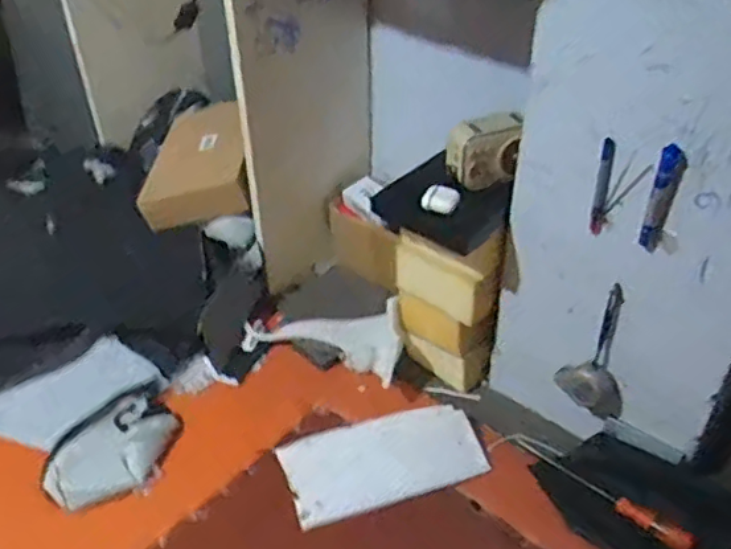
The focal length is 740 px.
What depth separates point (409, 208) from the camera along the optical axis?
1.013 meters

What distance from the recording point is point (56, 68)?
153.9 cm

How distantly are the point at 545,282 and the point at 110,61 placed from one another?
996mm

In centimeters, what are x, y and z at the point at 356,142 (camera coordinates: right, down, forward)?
(-1.7, -24.8, 138.5)

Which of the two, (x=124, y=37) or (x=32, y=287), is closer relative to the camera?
(x=32, y=287)

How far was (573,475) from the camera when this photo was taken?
43.48 inches

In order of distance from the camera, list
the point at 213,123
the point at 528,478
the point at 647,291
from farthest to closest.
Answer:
the point at 213,123 → the point at 528,478 → the point at 647,291

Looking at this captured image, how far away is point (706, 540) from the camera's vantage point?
41.75 inches

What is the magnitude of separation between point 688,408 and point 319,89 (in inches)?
31.27

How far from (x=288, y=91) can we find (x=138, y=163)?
412 millimetres

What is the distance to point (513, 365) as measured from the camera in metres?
1.173

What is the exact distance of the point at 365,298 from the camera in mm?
1485

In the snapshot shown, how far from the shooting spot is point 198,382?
3.996 feet

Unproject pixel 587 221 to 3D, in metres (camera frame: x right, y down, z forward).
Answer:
(0.284, -0.068, 0.944)

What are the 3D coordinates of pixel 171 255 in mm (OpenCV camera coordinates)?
(-334, -32, 1264)

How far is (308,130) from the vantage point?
4.444 ft

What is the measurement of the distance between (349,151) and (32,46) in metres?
0.737

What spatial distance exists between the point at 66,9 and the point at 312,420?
0.912m

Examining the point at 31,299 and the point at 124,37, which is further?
the point at 124,37

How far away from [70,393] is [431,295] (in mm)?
578

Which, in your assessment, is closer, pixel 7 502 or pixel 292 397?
pixel 7 502

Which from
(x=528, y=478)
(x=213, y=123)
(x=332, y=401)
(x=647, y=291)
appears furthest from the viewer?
(x=213, y=123)

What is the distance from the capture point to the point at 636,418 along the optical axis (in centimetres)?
108.4
